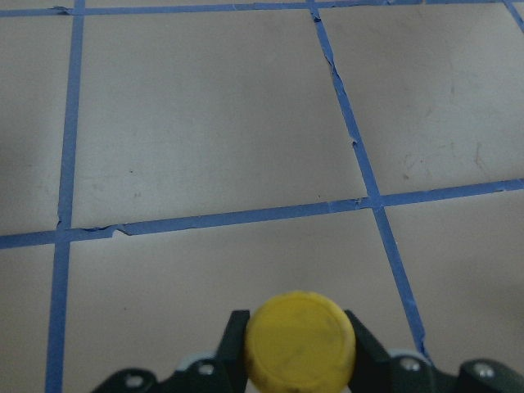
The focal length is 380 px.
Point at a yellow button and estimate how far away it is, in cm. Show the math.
Location: (300, 350)
Opposite edges: (245, 342), (354, 342)
Apparent size = 354 − 245 = 109 px
Actual size ≈ 3.8 cm
Distance from the camera = focal length × actual size / apparent size = 380 × 3.8 / 109 = 13.2 cm
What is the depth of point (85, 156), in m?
0.307
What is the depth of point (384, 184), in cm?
32.0
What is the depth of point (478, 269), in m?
0.292
